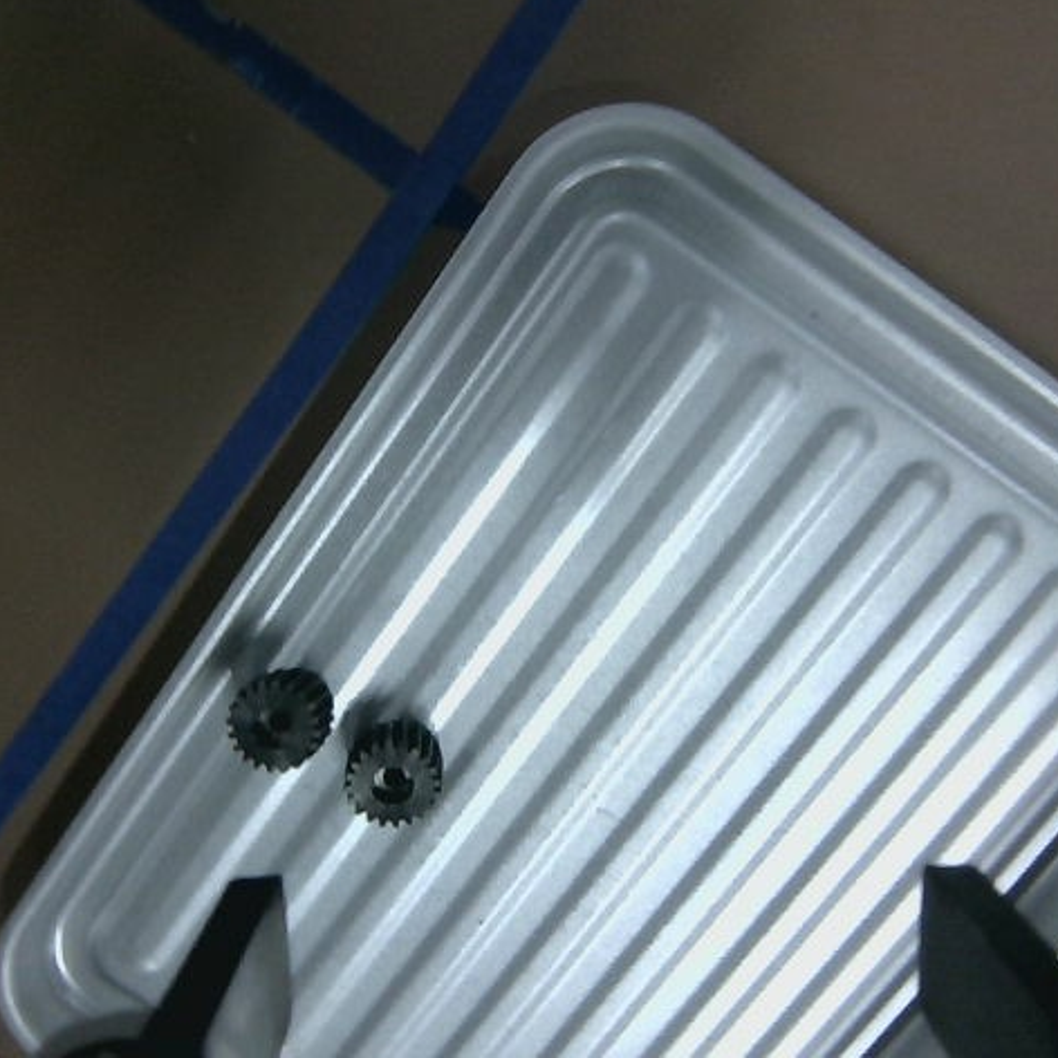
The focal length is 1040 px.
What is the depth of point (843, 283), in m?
0.22
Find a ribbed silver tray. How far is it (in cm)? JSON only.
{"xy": [772, 599], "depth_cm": 23.2}
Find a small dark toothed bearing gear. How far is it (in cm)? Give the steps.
Position in the image: (393, 765)
Opposite edges: (394, 720), (394, 823)
Size in the image = 823 - 720 = 103 px
True size: about 2.3 cm
Depth = focal length * true size / size in the image = 1040 * 2.3 / 103 = 23.2 cm
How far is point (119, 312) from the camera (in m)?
0.23
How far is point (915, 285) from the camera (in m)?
0.21
